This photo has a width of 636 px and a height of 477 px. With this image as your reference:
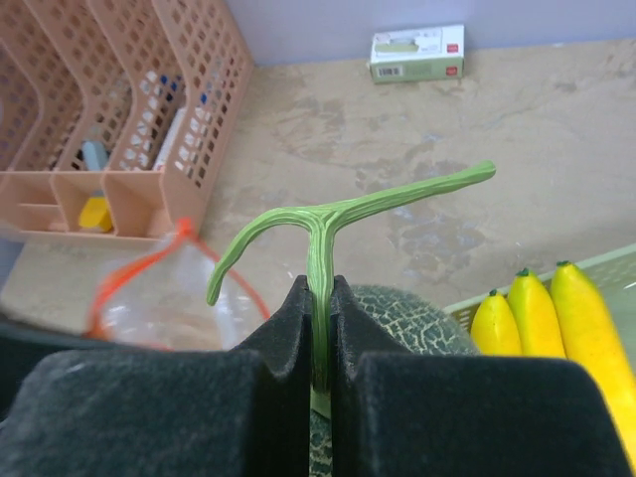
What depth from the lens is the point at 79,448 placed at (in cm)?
3.0

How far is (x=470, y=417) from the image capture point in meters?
0.03

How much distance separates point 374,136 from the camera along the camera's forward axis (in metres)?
0.48

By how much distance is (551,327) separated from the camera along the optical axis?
0.26 meters

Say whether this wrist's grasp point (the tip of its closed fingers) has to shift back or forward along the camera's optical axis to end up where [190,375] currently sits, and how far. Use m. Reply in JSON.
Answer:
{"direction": "back", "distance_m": 0.116}

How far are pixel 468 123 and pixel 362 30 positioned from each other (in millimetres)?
193

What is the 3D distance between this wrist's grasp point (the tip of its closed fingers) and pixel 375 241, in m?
0.28

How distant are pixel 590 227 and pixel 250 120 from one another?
1.405 ft

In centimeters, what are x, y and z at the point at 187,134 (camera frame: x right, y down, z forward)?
(-16.4, -13.1, 46.5)

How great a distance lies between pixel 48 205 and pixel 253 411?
0.57 meters

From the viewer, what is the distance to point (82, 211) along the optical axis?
1.626ft

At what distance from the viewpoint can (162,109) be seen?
0.53 m

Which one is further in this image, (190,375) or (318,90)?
(318,90)

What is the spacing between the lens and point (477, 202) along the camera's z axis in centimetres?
40.9

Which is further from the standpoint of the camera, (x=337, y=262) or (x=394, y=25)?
(x=394, y=25)

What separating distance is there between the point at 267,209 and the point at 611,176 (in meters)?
0.37

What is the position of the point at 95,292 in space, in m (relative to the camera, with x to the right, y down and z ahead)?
(-0.290, 0.062, 0.490)

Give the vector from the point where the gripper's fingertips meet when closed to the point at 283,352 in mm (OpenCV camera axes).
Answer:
(-7, 6, -71)

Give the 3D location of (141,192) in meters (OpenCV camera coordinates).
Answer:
(-0.223, -0.063, 0.473)

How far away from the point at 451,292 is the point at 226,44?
1.418ft

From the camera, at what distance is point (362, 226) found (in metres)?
0.43

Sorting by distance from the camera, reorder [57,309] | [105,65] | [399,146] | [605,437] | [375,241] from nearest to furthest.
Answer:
[605,437] < [375,241] < [399,146] < [57,309] < [105,65]

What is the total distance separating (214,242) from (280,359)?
1.381 ft

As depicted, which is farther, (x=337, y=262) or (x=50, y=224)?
(x=50, y=224)

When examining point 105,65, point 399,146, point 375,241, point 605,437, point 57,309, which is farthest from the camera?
point 105,65

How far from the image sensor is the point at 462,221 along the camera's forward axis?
1.328 feet

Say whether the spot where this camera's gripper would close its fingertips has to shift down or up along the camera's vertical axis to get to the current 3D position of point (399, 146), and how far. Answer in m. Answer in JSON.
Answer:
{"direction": "up", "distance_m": 0.131}
